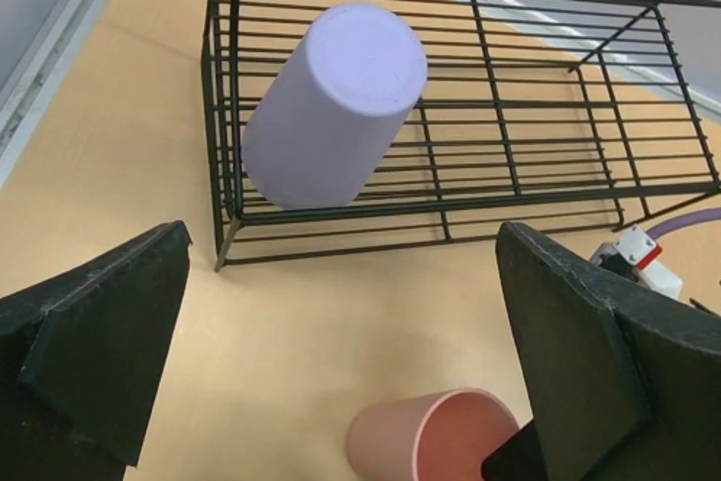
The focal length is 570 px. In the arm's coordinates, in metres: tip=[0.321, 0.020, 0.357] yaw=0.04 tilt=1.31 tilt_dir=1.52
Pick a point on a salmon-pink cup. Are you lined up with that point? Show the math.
Salmon-pink cup: pixel (439, 474)
Where the gripper would land if it went straight down: (223, 354)
Error right in the image ≈ 0.153 m
Error up in the image ≈ -0.085 m
Image right, in the arm's axes = (cos(yaw), sin(yaw)) = (cos(0.04), sin(0.04)) = (0.999, 0.040)
Image up, in the arm's axes = (-sin(yaw), cos(yaw)) = (-0.040, 0.999)
Move = error right * image right + error up * image up = 0.153 * (0.999, 0.040) + (-0.085) * (-0.040, 0.999) = (0.156, -0.079) m
New position = tip + move = (0.321, 0.020) + (0.156, -0.079) = (0.477, -0.059) m
Length of the move = sqrt(0.156^2 + (-0.079)^2) = 0.175 m
Lined up (within 0.02 m)? 0.175 >= 0.02, so no
